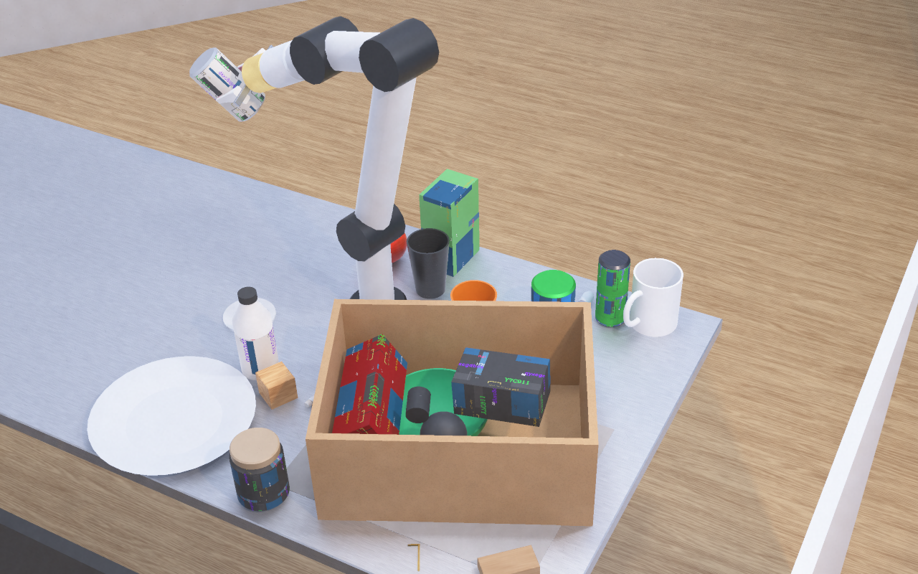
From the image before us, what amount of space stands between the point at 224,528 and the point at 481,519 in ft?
3.82

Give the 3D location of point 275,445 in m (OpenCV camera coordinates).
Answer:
(-0.263, 0.228, 1.702)

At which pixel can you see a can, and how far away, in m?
(223, 82), 1.996 m

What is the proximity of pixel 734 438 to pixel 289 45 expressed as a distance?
61.94 inches

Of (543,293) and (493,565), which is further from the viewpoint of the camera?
(543,293)

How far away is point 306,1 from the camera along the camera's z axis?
15.736 ft

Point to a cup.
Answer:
[429,261]

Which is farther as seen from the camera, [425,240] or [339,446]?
[425,240]

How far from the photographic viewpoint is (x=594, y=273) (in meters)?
3.39

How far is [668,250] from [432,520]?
6.283ft

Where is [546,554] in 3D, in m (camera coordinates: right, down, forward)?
(0.123, 0.378, 1.671)

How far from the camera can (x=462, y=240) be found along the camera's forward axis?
2.15 m

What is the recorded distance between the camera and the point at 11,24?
444.0cm

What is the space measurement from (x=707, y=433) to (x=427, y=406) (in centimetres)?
136.3

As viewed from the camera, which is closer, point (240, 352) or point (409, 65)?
point (409, 65)

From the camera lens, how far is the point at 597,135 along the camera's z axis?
395.5 centimetres

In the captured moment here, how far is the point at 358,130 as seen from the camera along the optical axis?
4.02 meters

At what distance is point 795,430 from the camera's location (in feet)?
9.50

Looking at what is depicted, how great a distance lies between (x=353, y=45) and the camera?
5.661 ft
